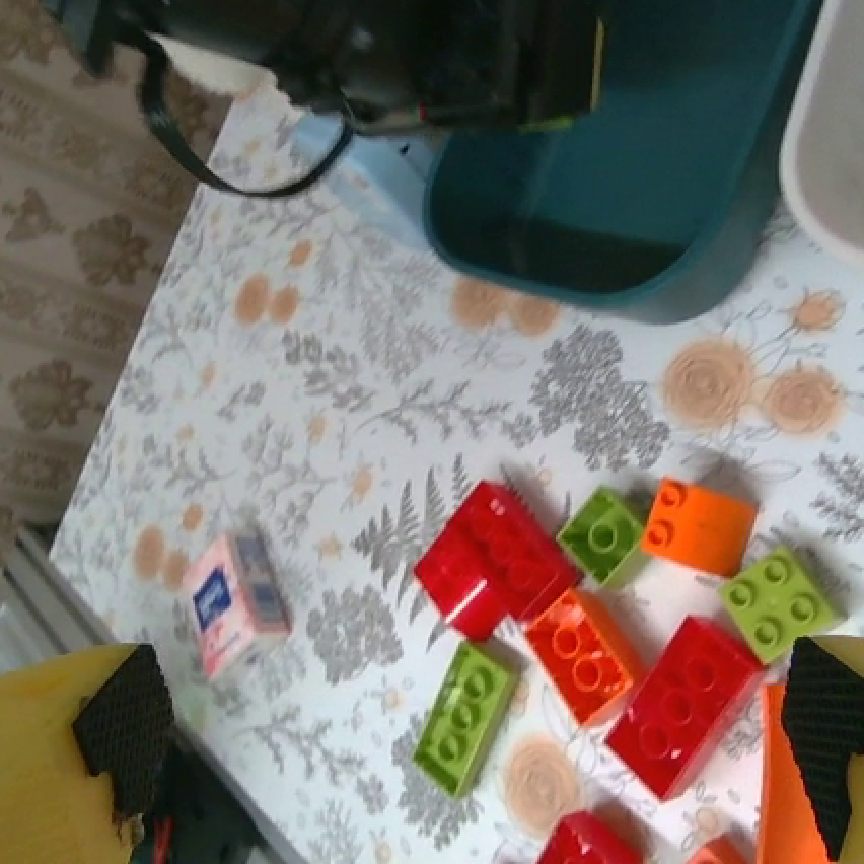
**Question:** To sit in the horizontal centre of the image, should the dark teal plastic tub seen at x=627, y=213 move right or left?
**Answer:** left

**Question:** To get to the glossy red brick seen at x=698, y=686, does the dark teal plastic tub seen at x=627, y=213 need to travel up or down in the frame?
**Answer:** down

